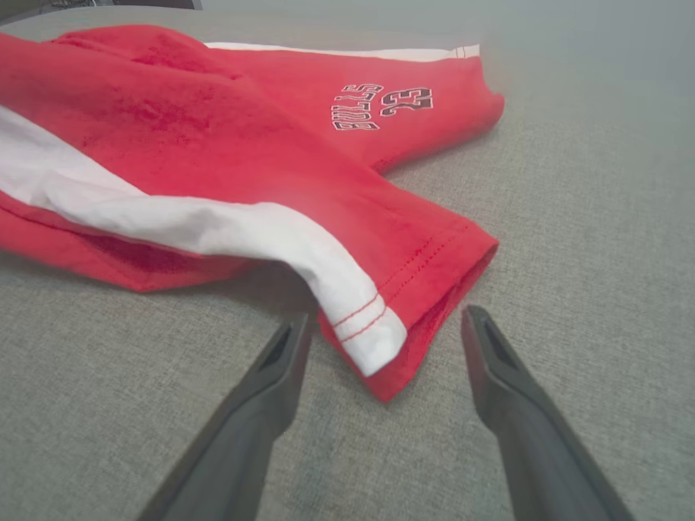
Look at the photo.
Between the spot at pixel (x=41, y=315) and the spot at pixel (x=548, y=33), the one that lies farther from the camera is the spot at pixel (x=548, y=33).
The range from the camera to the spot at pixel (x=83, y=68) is 18 centimeters.
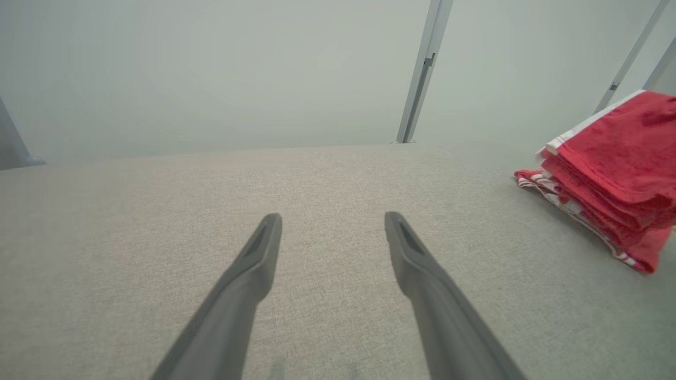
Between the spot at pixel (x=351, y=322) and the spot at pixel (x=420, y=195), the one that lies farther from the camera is the spot at pixel (x=420, y=195).
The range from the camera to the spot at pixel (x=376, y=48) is 67 centimeters.
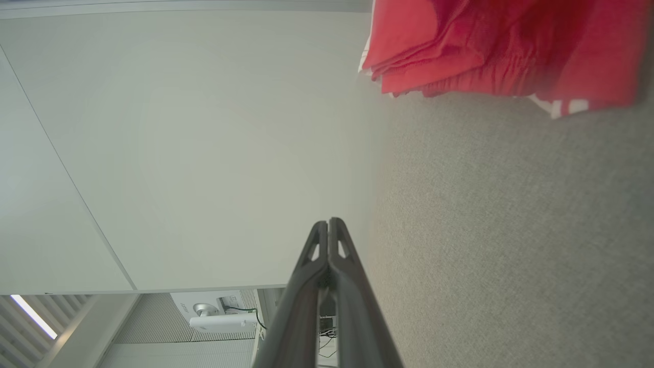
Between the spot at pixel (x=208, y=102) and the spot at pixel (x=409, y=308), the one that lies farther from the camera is the spot at pixel (x=208, y=102).
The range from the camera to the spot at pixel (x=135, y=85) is 63 centimeters.
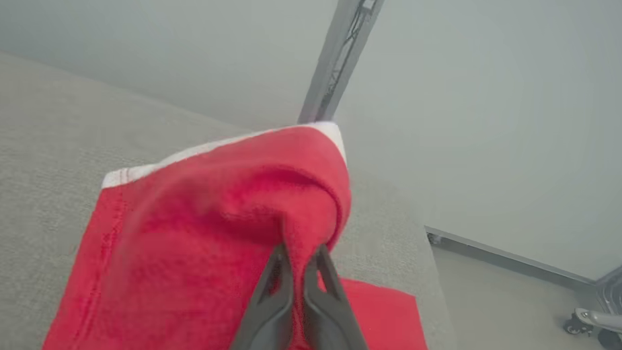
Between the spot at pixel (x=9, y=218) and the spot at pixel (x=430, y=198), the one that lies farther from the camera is the spot at pixel (x=430, y=198).
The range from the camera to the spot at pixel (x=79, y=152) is 30 centimeters.
